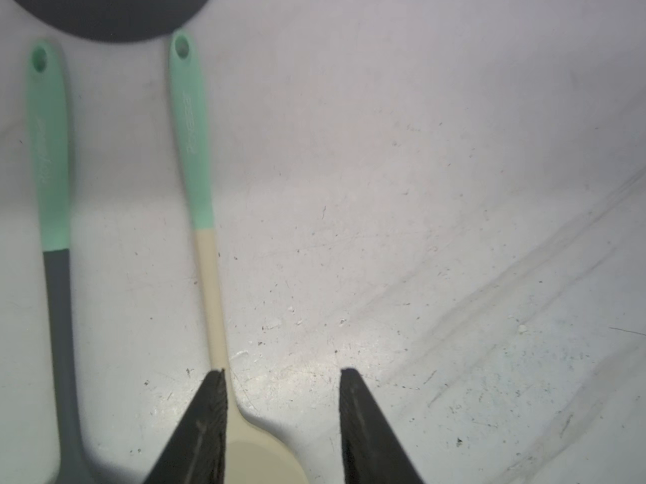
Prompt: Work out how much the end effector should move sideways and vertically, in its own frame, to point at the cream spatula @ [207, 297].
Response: Aligning the claw with the cream spatula @ [207, 297] in the gripper's own frame takes 4.3 centimetres left and 5.7 centimetres down.

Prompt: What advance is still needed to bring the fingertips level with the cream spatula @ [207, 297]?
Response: About 9.3 centimetres along the axis.

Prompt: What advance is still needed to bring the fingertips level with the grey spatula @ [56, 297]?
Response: About 7.6 centimetres along the axis.

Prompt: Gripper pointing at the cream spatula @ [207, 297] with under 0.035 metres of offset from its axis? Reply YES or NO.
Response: NO

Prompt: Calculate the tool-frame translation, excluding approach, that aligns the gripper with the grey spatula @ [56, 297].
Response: The sideways and vertical offset from the gripper's axis to the grey spatula @ [56, 297] is 11.9 centimetres left and 4.1 centimetres down.

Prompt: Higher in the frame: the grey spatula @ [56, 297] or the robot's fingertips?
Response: The grey spatula @ [56, 297] is higher in the frame.

